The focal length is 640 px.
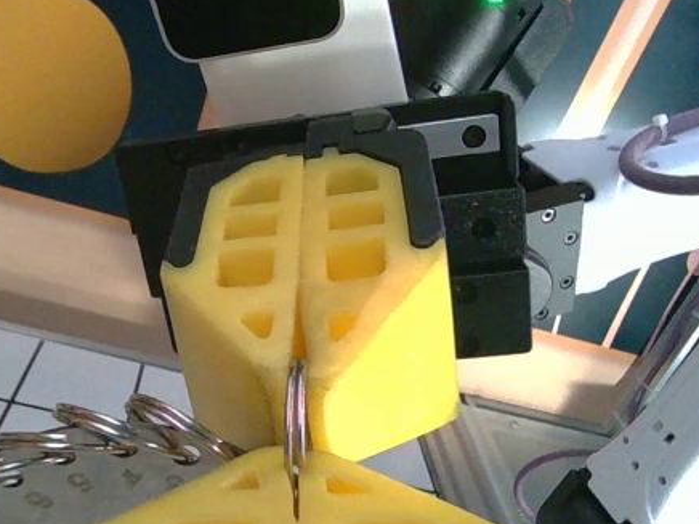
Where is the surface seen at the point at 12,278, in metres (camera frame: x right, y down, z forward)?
(-0.363, 0.018, 0.648)

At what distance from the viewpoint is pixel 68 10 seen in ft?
1.792

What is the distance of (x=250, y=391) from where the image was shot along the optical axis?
0.096m

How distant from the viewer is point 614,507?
0.443 metres

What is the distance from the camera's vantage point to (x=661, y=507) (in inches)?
16.47

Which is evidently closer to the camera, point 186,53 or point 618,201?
point 186,53

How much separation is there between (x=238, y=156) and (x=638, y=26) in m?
0.599

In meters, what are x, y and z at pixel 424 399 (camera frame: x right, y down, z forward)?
(0.012, 0.023, 0.109)

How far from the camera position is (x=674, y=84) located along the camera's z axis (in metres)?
0.666

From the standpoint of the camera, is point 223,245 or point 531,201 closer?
point 223,245

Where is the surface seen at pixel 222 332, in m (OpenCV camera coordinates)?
(-0.020, 0.011, 0.099)

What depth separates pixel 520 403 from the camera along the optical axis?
82.5 cm

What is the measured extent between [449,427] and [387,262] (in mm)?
660

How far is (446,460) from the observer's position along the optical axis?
67.6 cm

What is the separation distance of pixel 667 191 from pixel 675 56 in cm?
44.8

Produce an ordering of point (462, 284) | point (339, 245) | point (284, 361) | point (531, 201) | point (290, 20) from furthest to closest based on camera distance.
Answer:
point (531, 201) > point (462, 284) > point (290, 20) > point (339, 245) > point (284, 361)

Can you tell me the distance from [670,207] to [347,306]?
236 mm

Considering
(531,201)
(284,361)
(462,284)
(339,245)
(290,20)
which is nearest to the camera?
(284,361)

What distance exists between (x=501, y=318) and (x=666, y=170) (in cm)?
16.2

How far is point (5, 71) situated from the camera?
1.838 feet

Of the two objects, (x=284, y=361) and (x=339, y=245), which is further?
(x=339, y=245)

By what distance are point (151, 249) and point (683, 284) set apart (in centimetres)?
75.3

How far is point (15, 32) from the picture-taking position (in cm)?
54.7
